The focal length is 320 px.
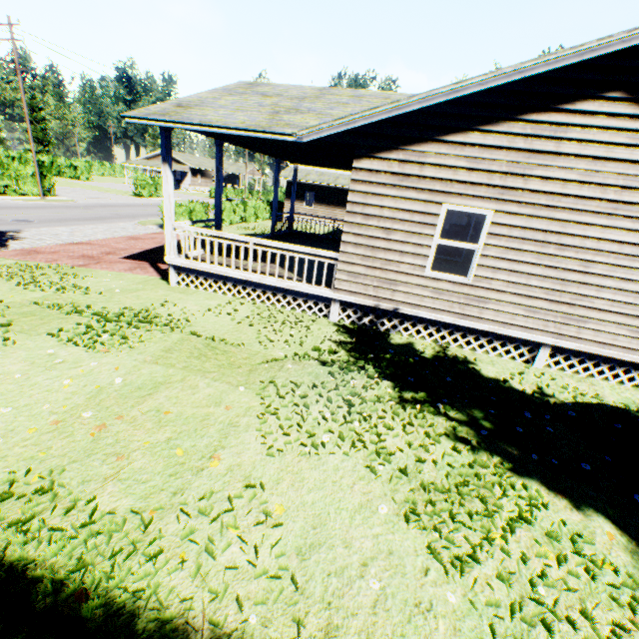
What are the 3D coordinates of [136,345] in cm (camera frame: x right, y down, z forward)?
(-300, 43, 523)

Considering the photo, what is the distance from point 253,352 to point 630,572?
18.4 feet

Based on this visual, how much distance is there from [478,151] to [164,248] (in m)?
13.9

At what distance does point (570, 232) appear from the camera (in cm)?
648

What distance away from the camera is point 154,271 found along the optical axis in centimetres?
1101

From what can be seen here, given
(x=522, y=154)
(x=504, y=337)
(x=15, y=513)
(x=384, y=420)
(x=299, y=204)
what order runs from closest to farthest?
(x=15, y=513) < (x=384, y=420) < (x=522, y=154) < (x=504, y=337) < (x=299, y=204)

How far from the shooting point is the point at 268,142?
8852 mm

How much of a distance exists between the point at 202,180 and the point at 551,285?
6787 centimetres

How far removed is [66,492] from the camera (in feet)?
8.91

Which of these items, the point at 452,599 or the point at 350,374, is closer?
the point at 452,599

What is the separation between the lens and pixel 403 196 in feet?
23.2

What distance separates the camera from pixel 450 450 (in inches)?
146

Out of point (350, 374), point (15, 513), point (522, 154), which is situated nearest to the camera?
point (15, 513)

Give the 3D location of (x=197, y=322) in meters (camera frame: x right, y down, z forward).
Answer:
(-2.83, 0.08, 7.38)

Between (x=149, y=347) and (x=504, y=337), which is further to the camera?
(x=504, y=337)

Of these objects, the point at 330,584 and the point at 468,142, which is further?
the point at 468,142

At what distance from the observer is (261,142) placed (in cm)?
909

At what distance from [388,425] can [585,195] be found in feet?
20.2

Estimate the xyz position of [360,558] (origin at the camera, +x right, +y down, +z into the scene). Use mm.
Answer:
(323, 1867, 2494)

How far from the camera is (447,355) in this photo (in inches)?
296

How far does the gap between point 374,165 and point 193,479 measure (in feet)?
22.2

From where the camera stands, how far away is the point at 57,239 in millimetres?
15648

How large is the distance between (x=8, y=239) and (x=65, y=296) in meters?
11.2
